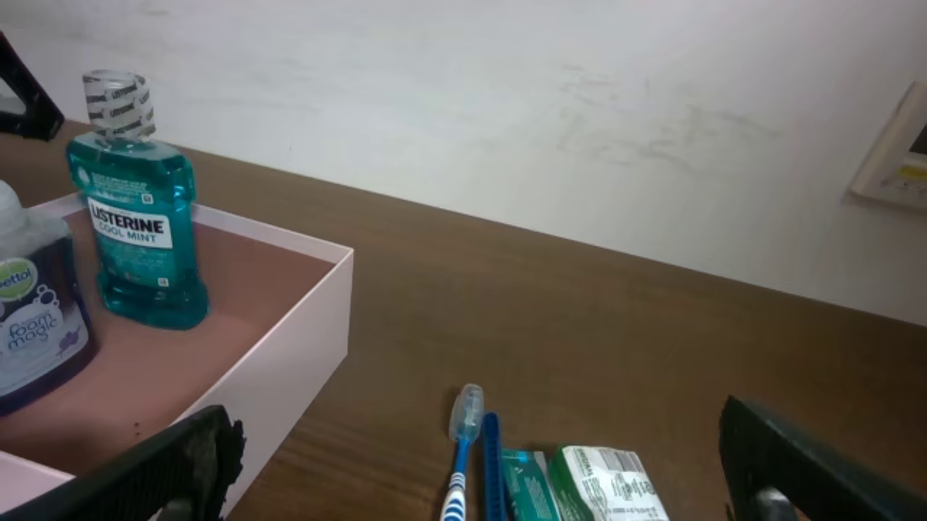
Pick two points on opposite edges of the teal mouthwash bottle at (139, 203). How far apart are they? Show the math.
Real size ~ 17.6 cm
Edges: (107, 71), (170, 328)
Size in pixels = sqrt((170 - 107)**2 + (328 - 71)**2) = 265 px
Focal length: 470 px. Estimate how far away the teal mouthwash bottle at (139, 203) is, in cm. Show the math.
Depth = focal length * real size / size in pixels = 470 * 17.6 / 265 = 31.2 cm
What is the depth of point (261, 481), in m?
0.26
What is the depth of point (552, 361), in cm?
40.2
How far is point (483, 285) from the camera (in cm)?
49.1
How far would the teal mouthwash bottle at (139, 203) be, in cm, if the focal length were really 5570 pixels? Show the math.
Depth = focal length * real size / size in pixels = 5570 * 17.6 / 265 = 369.9 cm
